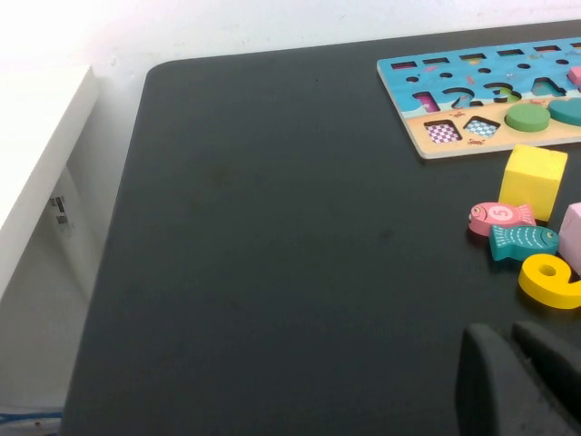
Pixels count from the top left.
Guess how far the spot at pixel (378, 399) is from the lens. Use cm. 29.7
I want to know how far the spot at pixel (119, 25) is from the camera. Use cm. 63.8
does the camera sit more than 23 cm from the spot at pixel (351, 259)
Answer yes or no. yes
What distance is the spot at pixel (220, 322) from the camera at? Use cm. 34.5
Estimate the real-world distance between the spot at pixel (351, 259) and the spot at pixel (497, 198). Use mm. 129
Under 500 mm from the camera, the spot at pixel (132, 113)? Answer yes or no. no
